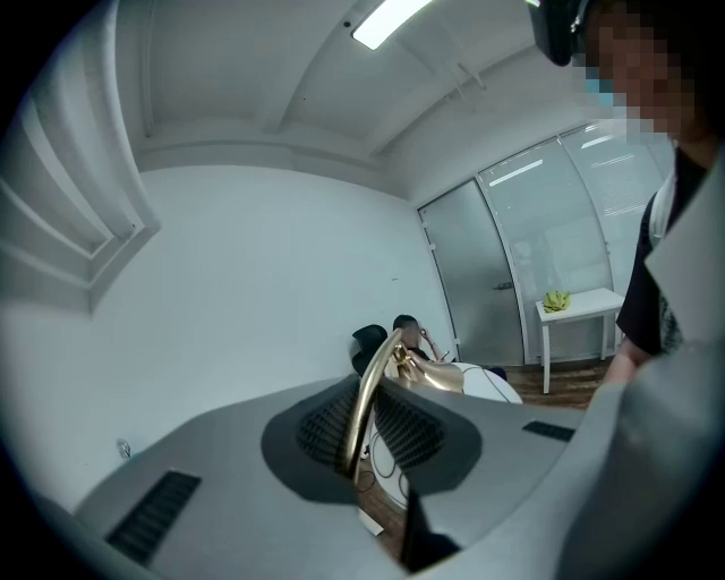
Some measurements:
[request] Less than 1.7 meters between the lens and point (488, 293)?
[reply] No.
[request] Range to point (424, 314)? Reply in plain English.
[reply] 2.13 meters from the camera.
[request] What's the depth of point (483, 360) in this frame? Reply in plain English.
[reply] Estimated at 2.27 meters.
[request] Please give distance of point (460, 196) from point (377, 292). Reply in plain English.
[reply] About 1.95 meters.
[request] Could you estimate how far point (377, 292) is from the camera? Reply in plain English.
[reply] Looks like 1.67 meters.
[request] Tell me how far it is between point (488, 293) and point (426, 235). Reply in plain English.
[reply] About 1.31 meters.
